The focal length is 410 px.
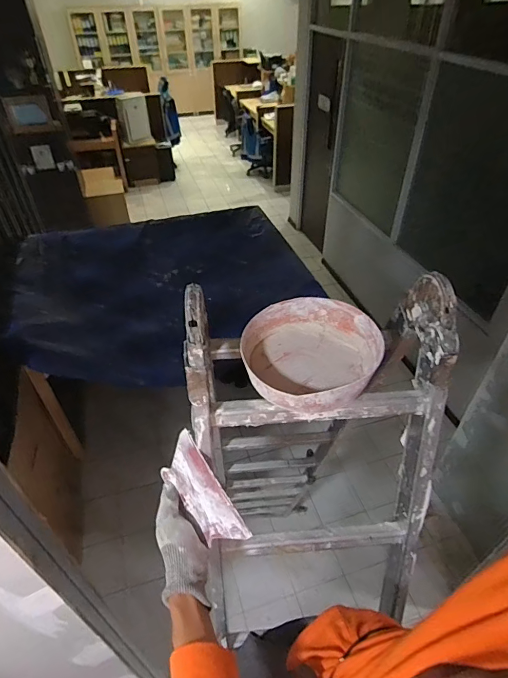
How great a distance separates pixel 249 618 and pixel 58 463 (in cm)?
136.3

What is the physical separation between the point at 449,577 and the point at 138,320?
94.53 inches

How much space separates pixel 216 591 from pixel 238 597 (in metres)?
1.721

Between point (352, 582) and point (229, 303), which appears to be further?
point (229, 303)

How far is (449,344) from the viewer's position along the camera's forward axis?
0.550 m

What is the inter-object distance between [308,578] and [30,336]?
202.6 cm

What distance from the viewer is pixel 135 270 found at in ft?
9.061

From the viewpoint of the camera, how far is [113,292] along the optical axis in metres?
2.663

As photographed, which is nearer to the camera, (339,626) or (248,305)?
(339,626)

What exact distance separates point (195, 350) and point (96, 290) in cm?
231.1

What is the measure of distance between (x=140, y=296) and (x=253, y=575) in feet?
5.941

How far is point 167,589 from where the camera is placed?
21.81 inches

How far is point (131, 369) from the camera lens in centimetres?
267.3

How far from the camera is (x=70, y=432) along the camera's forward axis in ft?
8.649

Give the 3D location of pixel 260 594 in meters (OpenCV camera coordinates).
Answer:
(0.037, 1.348, 2.156)

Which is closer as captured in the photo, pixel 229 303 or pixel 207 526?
pixel 207 526

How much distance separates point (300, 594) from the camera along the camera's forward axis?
7.184 feet

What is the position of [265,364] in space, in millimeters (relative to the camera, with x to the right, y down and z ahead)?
(19, 41, 663)

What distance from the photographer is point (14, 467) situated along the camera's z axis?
6.371 feet

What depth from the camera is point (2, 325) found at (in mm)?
2027

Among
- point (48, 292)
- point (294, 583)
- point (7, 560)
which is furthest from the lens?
point (48, 292)

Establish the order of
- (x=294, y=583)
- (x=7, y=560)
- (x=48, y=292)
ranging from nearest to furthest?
(x=7, y=560), (x=294, y=583), (x=48, y=292)

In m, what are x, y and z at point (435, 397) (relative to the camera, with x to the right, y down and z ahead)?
(0.263, 0.084, 0.591)
